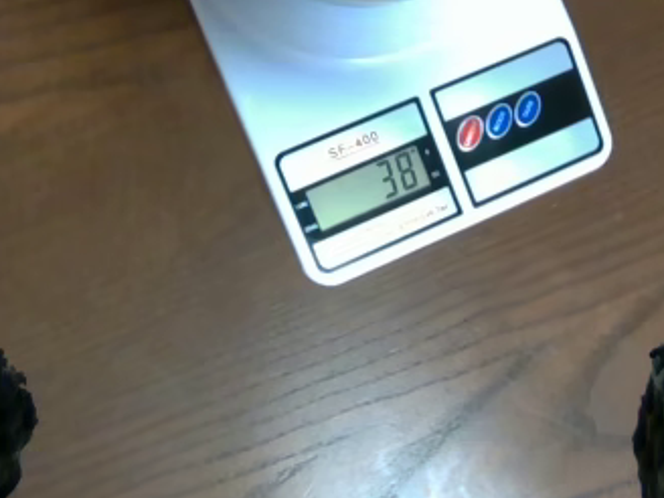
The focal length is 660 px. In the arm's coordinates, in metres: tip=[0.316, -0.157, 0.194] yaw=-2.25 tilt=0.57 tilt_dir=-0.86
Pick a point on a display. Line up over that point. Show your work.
Display: at (389, 177)
Going straight down, the gripper lands at: (284, 288)
Error right in the image ~ 0.044 m
Error up in the image ~ 0.049 m
Image right, in the arm's axes = (cos(yaw), sin(yaw)) = (cos(-2.25), sin(-2.25)) = (-0.628, -0.778)
Image up, in the arm's axes = (-sin(yaw), cos(yaw)) = (0.778, -0.628)
Move = error right * image right + error up * image up = 0.044 * (-0.628, -0.778) + 0.049 * (0.778, -0.628) = (0.010, -0.065) m
New position = tip + move = (0.316, -0.157) + (0.010, -0.065) = (0.326, -0.222) m
Length of the move = sqrt(0.010**2 + (-0.065)**2) = 0.066 m
Lined up to begin with (within 0.02 m)? 0.066 >= 0.02, so no
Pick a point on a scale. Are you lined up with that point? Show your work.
Scale: at (418, 100)
Going straight down, the gripper lands at: (284, 288)
Error right in the image ~ 0.055 m
Error up in the image ~ 0.083 m
Image right, in the arm's axes = (cos(yaw), sin(yaw)) = (cos(-2.25), sin(-2.25)) = (-0.628, -0.778)
Image up, in the arm's axes = (-sin(yaw), cos(yaw)) = (0.778, -0.628)
Move = error right * image right + error up * image up = 0.055 * (-0.628, -0.778) + 0.083 * (0.778, -0.628) = (0.030, -0.095) m
New position = tip + move = (0.316, -0.157) + (0.030, -0.095) = (0.346, -0.252) m
Length of the move = sqrt(0.030**2 + (-0.095)**2) = 0.100 m
Lined up (within 0.02 m)? 0.100 >= 0.02, so no
